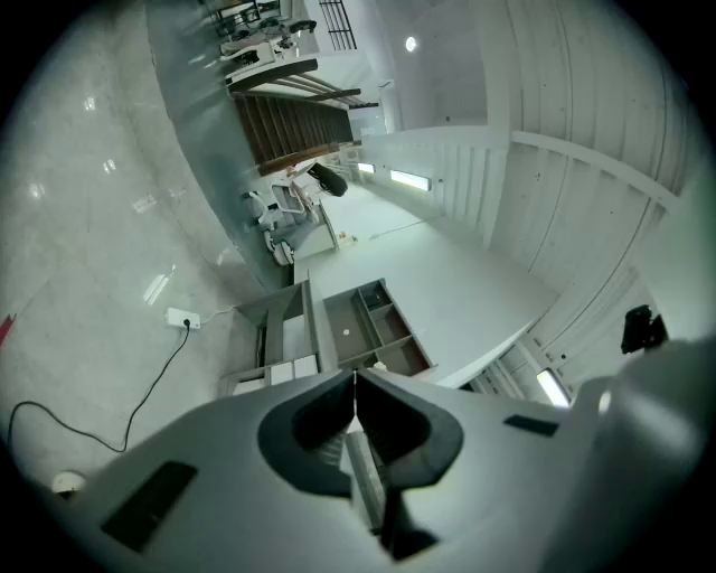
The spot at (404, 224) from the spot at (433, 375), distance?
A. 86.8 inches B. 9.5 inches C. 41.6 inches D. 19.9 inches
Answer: A. 86.8 inches
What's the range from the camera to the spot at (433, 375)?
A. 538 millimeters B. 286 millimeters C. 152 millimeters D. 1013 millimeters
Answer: D. 1013 millimeters
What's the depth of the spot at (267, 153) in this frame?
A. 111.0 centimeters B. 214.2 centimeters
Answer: B. 214.2 centimeters
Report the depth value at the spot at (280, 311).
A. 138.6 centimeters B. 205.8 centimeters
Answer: A. 138.6 centimeters
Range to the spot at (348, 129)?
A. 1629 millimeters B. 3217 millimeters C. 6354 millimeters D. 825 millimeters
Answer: B. 3217 millimeters
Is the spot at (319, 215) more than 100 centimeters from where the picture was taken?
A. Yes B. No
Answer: A. Yes
